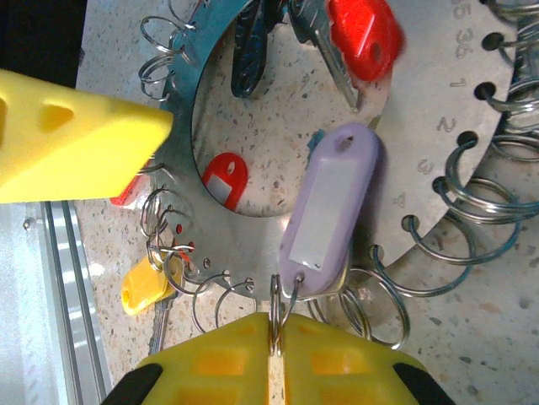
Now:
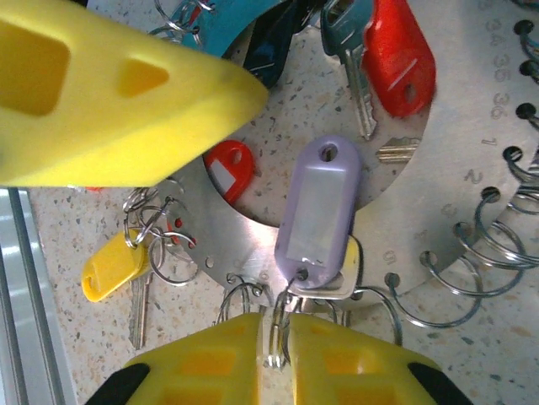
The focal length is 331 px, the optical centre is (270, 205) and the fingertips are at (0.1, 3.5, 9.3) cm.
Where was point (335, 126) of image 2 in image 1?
[303, 113]
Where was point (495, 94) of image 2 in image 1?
[457, 32]
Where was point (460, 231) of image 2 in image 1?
[439, 187]
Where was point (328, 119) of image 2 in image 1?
[296, 107]
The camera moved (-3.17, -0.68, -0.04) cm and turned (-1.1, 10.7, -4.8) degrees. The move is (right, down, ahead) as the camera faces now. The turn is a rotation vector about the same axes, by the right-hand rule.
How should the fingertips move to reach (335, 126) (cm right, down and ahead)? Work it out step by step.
Match in image 1: (303, 113)
Lens distortion: small
With the camera's turn undone = (303, 113) rotated by (1.1, -10.7, 4.8) degrees = (249, 107)
Shift in x = 249 − 335 = -86 px
Pixels from centre = 249 − 270 = -21 px
Depth = (focal length × move right − pixels from centre × move ahead) ÷ shift = (331 × (-3.17) − (-21) × (-0.04)) ÷ (-86) = (-1049.27 − 0.84) ÷ (-86) = -1050.11 ÷ (-86) = 12.2 cm
Right of the camera = (x − centre x) × depth ÷ focal length = (335 − 270) × 12.2 ÷ 331 = 2.4 cm
Down from the camera = (y − centre y) × depth ÷ focal length = (126 − 205) × 12.2 ÷ 331 = -2.9 cm
From the fingertips = (right, down, depth) − fingertips = (2.4, -2.9, 12.2) − (0.1, 3.5, 9.3) = (2.3, -6.4, 2.9) cm
If I closed now, would that point be between the fingertips? no
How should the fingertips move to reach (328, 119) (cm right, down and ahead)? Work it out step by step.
Match in image 1: (296, 107)
Lens distortion: small
With the camera's turn undone = (296, 107) rotated by (1.1, -10.7, 4.8) degrees = (242, 100)
Shift in x = 242 − 328 = -86 px
Pixels from centre = 242 − 270 = -28 px
Depth = (focal length × move right − pixels from centre × move ahead) ÷ shift = (331 × (-3.17) − (-28) × (-0.04)) ÷ (-86) = (-1049.27 − 1.12) ÷ (-86) = -1050.39 ÷ (-86) = 12.2 cm
Right of the camera = (x − centre x) × depth ÷ focal length = (328 − 270) × 12.2 ÷ 331 = 2.1 cm
Down from the camera = (y − centre y) × depth ÷ focal length = (119 − 205) × 12.2 ÷ 331 = -3.2 cm
From the fingertips = (right, down, depth) − fingertips = (2.1, -3.2, 12.2) − (0.1, 3.5, 9.3) = (2.0, -6.7, 2.9) cm
If I closed now, would that point be between the fingertips? no
